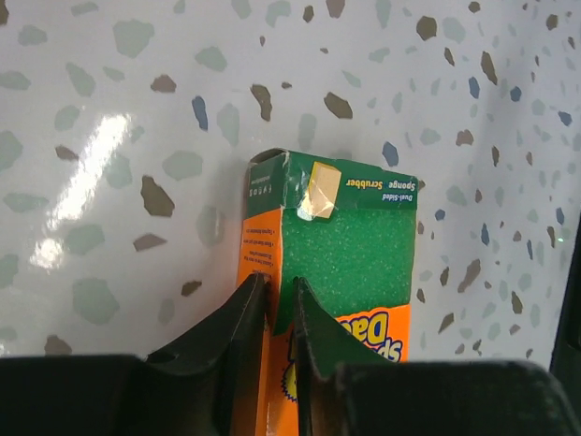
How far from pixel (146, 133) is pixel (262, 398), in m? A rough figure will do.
about 0.12 meters

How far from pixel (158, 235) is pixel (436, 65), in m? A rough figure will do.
about 0.21 meters

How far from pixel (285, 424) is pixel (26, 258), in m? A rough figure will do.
about 0.12 meters

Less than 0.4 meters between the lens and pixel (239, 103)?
yep

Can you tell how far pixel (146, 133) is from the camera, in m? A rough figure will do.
about 0.16 meters

